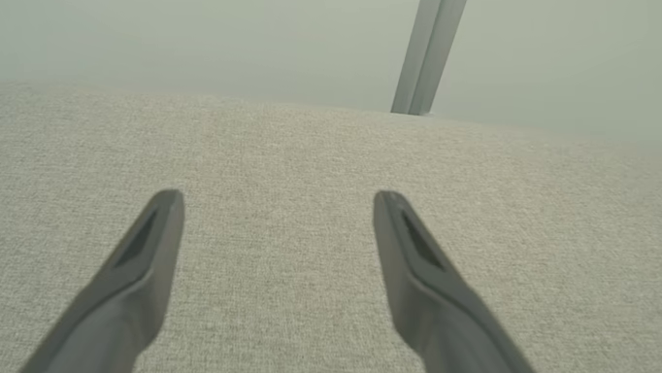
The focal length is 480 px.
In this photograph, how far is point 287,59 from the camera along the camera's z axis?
0.668m

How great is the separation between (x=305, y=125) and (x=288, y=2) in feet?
0.964

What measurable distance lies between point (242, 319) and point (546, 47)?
2.083 feet

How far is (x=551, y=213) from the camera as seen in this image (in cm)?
35.9

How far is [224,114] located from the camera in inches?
15.76

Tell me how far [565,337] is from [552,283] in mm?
39

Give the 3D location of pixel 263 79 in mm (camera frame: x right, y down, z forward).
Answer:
(-97, -156, 681)

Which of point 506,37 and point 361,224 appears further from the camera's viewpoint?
point 506,37

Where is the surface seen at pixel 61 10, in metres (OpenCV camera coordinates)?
(-0.363, -0.241, 0.592)

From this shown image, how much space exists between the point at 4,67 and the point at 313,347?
0.660 metres

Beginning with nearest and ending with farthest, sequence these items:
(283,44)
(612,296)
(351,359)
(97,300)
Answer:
(97,300) < (351,359) < (612,296) < (283,44)

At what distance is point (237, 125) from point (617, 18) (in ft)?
1.896

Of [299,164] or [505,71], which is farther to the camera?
[505,71]

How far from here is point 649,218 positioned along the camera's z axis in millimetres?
382

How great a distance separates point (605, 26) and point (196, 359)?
0.711m

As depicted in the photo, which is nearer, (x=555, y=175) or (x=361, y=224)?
(x=361, y=224)

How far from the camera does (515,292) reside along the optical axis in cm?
28.0

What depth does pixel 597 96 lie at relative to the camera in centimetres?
74.6

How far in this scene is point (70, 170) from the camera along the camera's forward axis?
0.943 feet

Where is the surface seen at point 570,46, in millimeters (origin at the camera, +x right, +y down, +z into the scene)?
(330, -195, 696)

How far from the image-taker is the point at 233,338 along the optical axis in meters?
0.214

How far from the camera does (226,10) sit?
62.0cm

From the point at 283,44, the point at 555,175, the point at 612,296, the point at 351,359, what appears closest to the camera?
the point at 351,359
